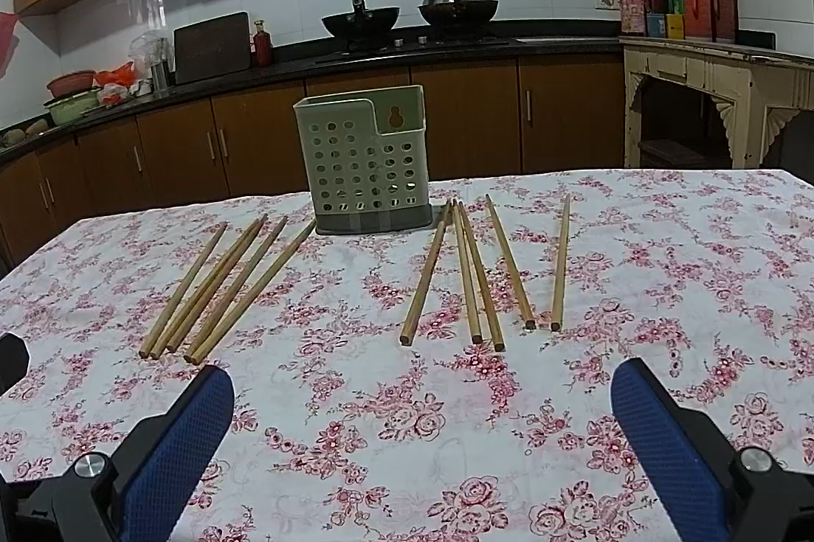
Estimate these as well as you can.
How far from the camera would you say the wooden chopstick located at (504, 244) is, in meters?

Estimated at 0.434 m.

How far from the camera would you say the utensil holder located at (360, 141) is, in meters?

Estimated at 0.447 m.

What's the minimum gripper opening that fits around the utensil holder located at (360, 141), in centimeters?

12.5 cm or so.

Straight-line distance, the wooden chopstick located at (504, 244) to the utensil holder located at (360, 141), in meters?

It comes to 0.175 m.

